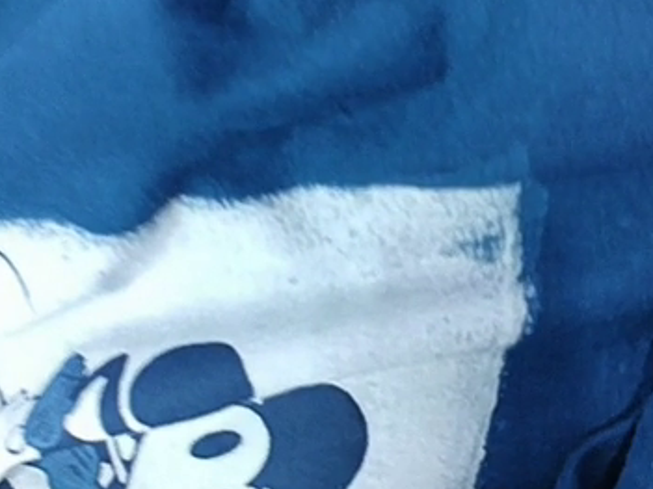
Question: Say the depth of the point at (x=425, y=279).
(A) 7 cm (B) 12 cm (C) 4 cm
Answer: B

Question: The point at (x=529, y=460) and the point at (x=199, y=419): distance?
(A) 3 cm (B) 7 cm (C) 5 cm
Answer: B

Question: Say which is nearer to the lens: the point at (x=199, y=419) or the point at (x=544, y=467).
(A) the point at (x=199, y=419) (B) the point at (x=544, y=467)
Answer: B

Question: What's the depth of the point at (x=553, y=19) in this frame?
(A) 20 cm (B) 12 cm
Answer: B

